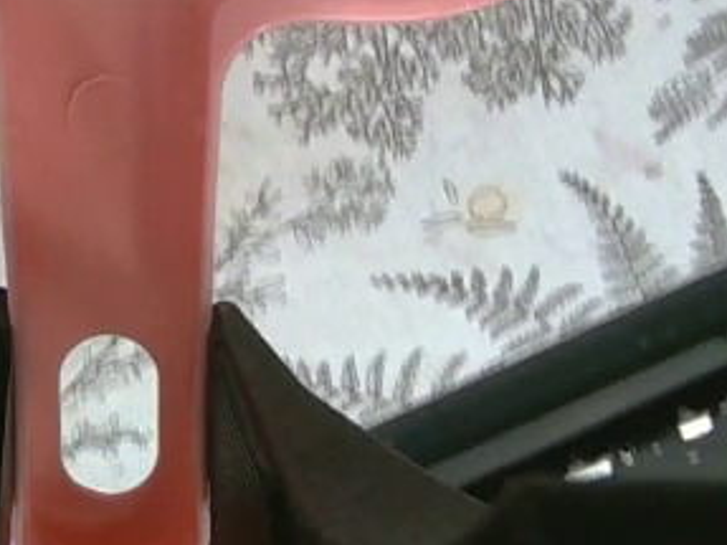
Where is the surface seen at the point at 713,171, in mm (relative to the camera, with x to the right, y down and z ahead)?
(68, -21, 238)

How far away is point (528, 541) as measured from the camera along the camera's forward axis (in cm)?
4.0

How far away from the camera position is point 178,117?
0.118 meters

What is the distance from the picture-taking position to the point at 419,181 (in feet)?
0.740

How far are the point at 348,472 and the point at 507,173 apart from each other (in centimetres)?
14.8

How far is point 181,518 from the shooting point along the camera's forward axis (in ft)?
0.457

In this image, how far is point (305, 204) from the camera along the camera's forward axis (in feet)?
0.731

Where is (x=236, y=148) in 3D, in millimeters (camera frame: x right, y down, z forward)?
(-25, -24, 214)

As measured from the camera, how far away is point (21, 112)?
11.3 cm

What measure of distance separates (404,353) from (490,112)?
0.057 metres

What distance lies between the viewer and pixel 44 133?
11.5 cm

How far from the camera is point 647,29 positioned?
8.64 inches

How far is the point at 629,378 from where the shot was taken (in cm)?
26.5

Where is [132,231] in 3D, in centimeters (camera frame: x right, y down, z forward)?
(-2.6, -0.5, 12.3)
